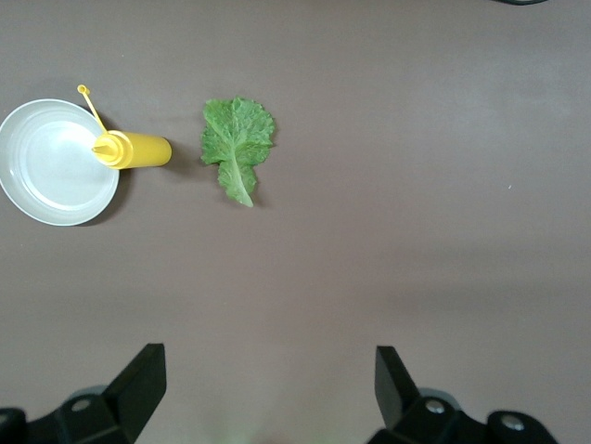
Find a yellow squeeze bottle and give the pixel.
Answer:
(137, 150)

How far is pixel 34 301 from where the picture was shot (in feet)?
2.073

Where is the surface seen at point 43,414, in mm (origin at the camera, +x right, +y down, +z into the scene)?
(-472, 360, 668)

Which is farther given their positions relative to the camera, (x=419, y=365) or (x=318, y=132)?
(x=419, y=365)

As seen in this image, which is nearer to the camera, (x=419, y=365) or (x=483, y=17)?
(x=483, y=17)

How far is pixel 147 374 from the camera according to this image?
133 millimetres

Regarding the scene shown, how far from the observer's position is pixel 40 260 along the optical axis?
61.9cm

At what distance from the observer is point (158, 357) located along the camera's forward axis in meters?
0.142

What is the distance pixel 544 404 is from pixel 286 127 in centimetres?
66.8

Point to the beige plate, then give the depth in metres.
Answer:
[56,163], 0.584 metres

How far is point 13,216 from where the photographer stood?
60.8 centimetres

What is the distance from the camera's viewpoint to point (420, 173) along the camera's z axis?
577 millimetres

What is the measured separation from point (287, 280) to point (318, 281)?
54 mm

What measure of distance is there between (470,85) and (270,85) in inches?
12.26

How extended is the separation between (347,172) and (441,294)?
26.4 centimetres

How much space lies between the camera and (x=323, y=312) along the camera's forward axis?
619 millimetres

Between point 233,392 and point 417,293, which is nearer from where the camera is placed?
point 417,293

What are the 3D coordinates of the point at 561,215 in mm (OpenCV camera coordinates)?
(437, -10, 581)

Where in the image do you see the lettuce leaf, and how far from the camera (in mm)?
(237, 143), 556 mm

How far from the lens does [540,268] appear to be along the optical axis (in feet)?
1.958
